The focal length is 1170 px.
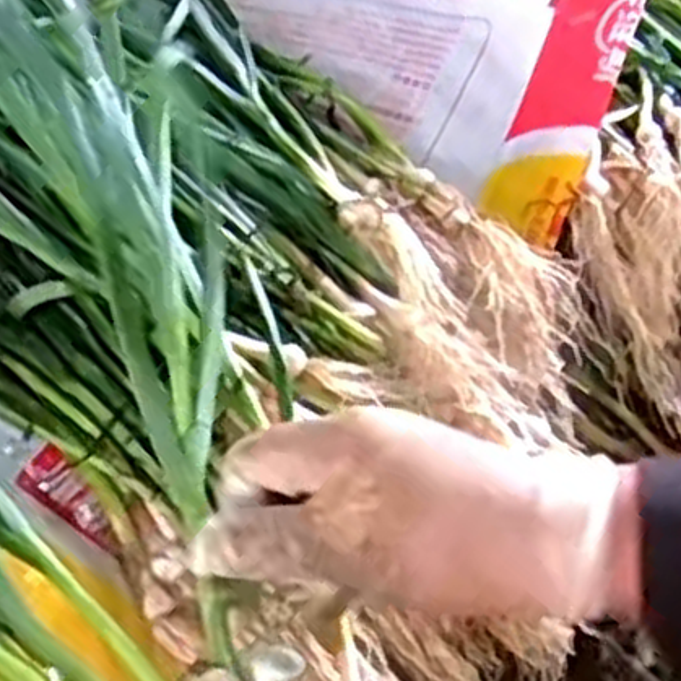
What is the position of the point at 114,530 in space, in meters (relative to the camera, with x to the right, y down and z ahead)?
(-0.107, 0.089, 0.571)

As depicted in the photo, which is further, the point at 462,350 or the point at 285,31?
the point at 285,31

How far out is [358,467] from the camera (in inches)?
15.31

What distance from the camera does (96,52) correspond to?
58.9 centimetres

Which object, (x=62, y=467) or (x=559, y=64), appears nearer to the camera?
(x=62, y=467)

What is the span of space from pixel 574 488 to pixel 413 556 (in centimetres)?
5.8

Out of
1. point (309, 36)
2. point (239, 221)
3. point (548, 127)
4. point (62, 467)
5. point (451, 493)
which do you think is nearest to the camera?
point (451, 493)

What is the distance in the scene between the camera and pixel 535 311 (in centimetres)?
64.6

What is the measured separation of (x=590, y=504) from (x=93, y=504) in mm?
277

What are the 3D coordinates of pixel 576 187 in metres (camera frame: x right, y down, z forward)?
(0.141, -0.091, 0.690)

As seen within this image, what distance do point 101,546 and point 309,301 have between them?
6.40 inches

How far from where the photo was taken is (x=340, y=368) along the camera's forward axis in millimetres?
613

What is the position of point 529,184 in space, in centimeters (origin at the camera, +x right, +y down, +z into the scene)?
(11.2, -9.3, 69.0)

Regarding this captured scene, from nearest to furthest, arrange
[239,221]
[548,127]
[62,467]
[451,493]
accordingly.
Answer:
1. [451,493]
2. [62,467]
3. [239,221]
4. [548,127]

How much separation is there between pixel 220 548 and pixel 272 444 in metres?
0.038

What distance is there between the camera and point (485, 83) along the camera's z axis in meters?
0.749

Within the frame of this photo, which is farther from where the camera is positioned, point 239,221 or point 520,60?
point 520,60

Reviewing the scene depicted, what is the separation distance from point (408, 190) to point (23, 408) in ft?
0.814

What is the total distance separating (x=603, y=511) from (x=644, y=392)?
0.330m

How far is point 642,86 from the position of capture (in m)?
0.759

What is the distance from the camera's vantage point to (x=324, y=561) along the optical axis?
1.281ft

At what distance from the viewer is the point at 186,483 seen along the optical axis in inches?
16.56

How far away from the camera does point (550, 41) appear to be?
2.393 ft
